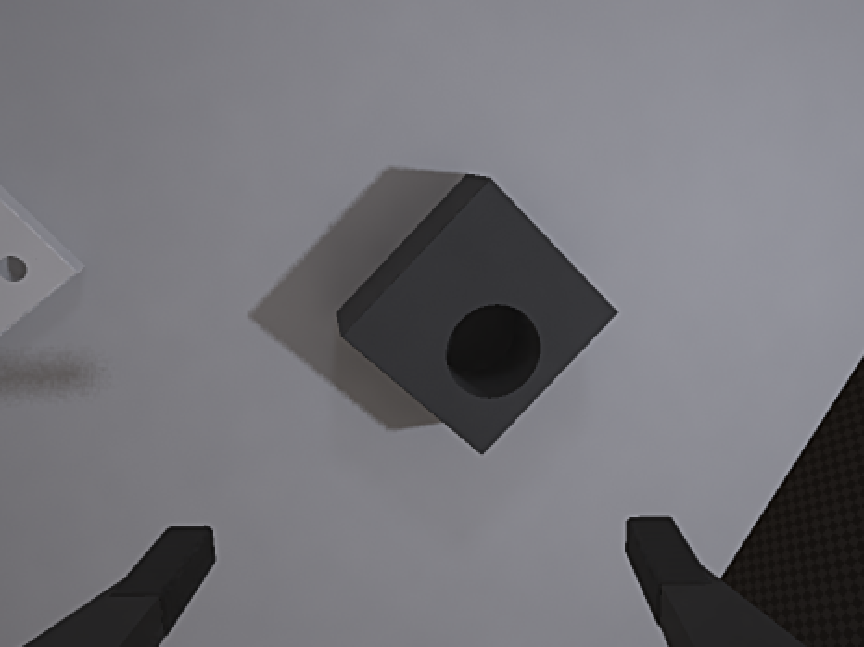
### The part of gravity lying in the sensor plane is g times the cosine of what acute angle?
72 degrees

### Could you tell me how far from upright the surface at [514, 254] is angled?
90 degrees

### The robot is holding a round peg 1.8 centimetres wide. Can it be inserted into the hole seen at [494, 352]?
yes

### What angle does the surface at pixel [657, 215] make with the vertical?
90 degrees

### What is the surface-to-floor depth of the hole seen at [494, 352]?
3.0 centimetres

